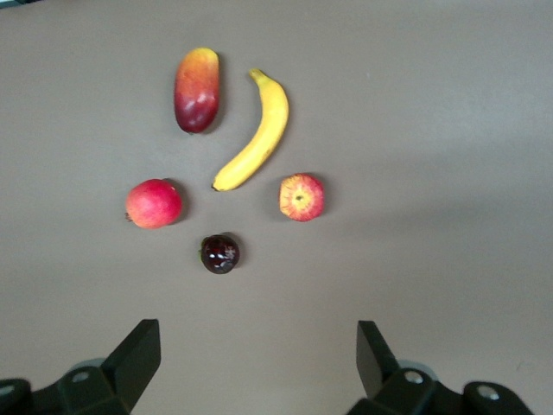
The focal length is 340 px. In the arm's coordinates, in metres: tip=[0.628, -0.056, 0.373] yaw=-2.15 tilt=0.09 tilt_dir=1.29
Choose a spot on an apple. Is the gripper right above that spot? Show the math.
Apple: at (302, 190)
Spot straight below the gripper: (292, 223)
Error right in the image ≈ 0.018 m
Error up in the image ≈ 0.055 m
Image right, in the arm's axes = (cos(yaw), sin(yaw)) = (cos(-2.15), sin(-2.15)) = (-0.547, -0.837)
Image up, in the arm's axes = (-sin(yaw), cos(yaw)) = (0.837, -0.547)
Move = error right × image right + error up × image up = 0.018 × (-0.547, -0.837) + 0.055 × (0.837, -0.547) = (0.036, -0.045) m
Target = tip + move = (0.628, -0.056) + (0.036, -0.045) = (0.664, -0.101) m
Distance to move = √(0.036² + (-0.045)²) = 0.058 m
Lined up (within 0.02 m)? 0.058 ≥ 0.02, so no
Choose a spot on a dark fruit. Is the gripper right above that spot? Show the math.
Dark fruit: at (219, 252)
Spot straight below the gripper: (292, 223)
Error right in the image ≈ -0.107 m
Error up in the image ≈ -0.037 m
Image right, in the arm's axes = (cos(yaw), sin(yaw)) = (cos(-2.15), sin(-2.15)) = (-0.547, -0.837)
Image up, in the arm's axes = (-sin(yaw), cos(yaw)) = (0.837, -0.547)
Move = error right × image right + error up × image up = -0.107 × (-0.547, -0.837) + (-0.037) × (0.837, -0.547) = (0.028, 0.110) m
Target = tip + move = (0.628, -0.056) + (0.028, 0.110) = (0.656, 0.054) m
Distance to move = √(0.028² + 0.110²) = 0.114 m
Lined up (within 0.02 m)? 0.114 ≥ 0.02, so no
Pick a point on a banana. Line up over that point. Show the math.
Banana: at (248, 160)
Spot straight below the gripper: (292, 223)
Error right in the image ≈ -0.062 m
Error up in the image ≈ 0.100 m
Image right, in the arm's axes = (cos(yaw), sin(yaw)) = (cos(-2.15), sin(-2.15)) = (-0.547, -0.837)
Image up, in the arm's axes = (-sin(yaw), cos(yaw)) = (0.837, -0.547)
Move = error right × image right + error up × image up = -0.062 × (-0.547, -0.837) + 0.100 × (0.837, -0.547) = (0.118, -0.003) m
Target = tip + move = (0.628, -0.056) + (0.118, -0.003) = (0.746, -0.059) m
Distance to move = √(0.118² + (-0.003)²) = 0.118 m
Lined up to begin with (within 0.02 m)? 0.118 ≥ 0.02, so no
